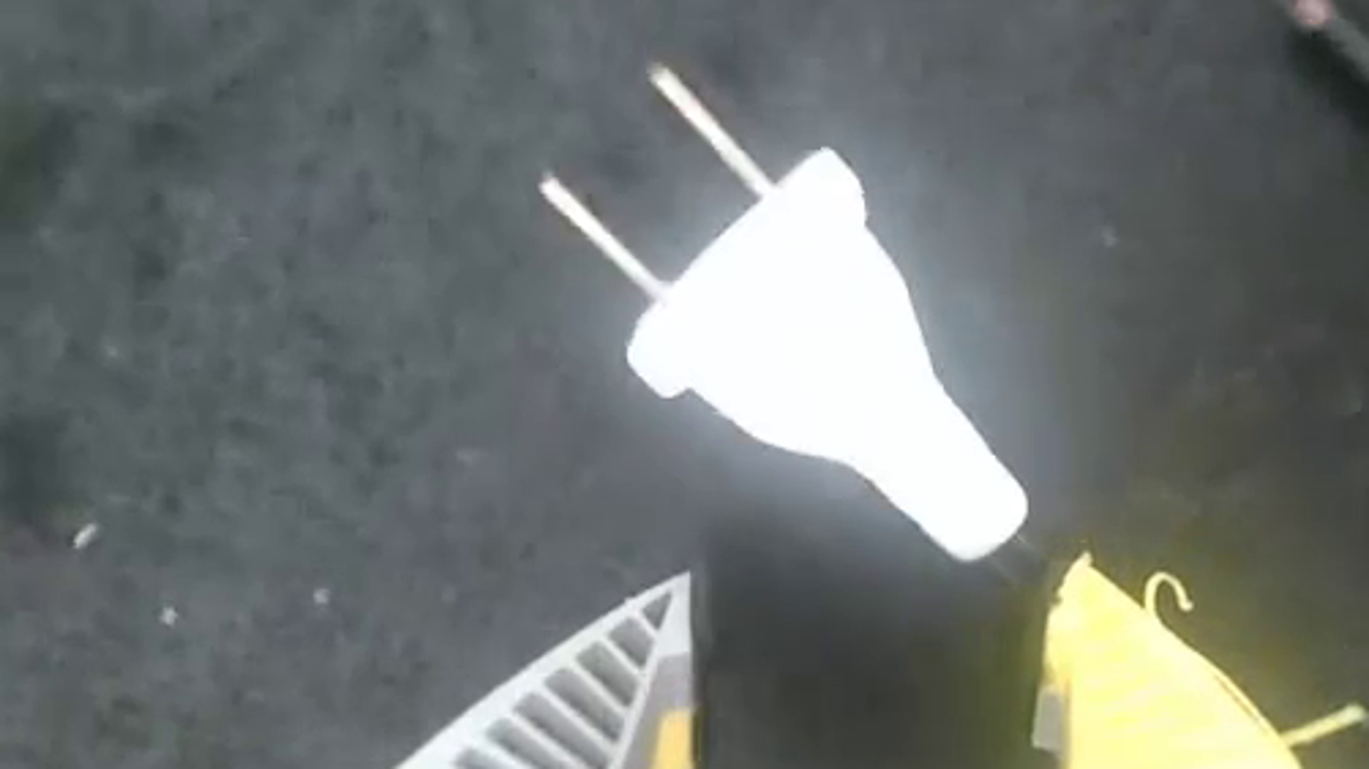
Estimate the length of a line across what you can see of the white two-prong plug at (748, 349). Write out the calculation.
Actual span ≈ 2.6 cm
Opposite edges: (661, 396), (899, 270)
Span in the image = √((899 − 661)² + (396 − 270)²) = 269 px
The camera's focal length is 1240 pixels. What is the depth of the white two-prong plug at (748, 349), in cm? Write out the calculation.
Depth = focal length × actual span ÷ span in the image = 1240 × 2.6 ÷ 269 = 12.0 cm
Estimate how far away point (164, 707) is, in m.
0.133
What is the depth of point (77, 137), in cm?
11.2
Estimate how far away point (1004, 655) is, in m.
0.133
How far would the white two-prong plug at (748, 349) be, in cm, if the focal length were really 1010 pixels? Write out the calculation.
Depth = focal length × actual span ÷ span in the image = 1010 × 2.6 ÷ 269 = 9.8 cm
